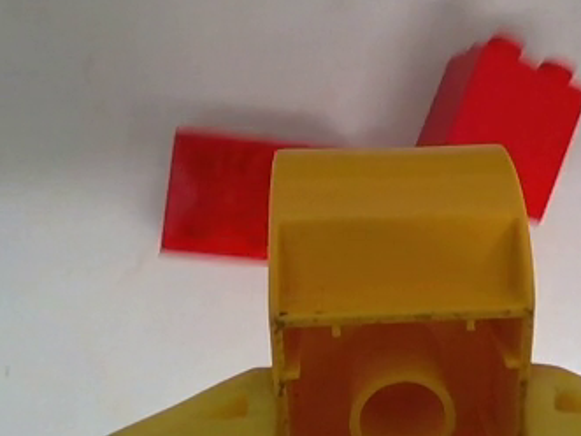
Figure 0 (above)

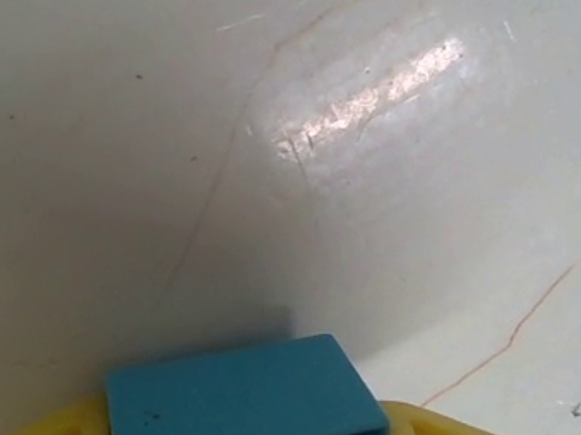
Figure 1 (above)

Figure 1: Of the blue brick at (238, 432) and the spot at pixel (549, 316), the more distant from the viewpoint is the spot at pixel (549, 316).
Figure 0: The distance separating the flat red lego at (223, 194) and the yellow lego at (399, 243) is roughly 10 centimetres.
